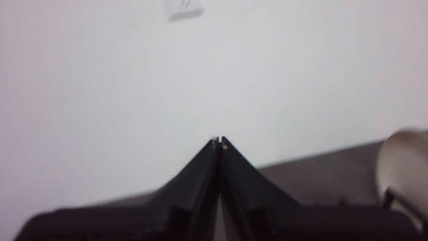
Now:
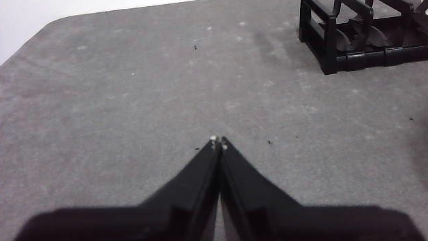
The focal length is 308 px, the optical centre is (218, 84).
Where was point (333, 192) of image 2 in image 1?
out of view
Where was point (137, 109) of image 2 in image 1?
out of view
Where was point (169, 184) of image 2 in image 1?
on the gripper
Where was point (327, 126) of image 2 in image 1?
out of view
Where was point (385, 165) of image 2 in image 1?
out of view
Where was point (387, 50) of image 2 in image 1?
out of view
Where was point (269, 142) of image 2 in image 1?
out of view
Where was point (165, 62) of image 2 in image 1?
out of view
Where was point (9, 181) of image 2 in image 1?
out of view
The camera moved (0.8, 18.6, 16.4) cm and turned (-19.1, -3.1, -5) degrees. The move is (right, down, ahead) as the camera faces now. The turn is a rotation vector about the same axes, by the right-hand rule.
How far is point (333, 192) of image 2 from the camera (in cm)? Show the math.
In image 1: out of view, so can't triangulate
Depth ≈ 25.6 cm
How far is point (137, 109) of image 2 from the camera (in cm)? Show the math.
In image 1: out of view, so can't triangulate
Depth ≈ 38.4 cm
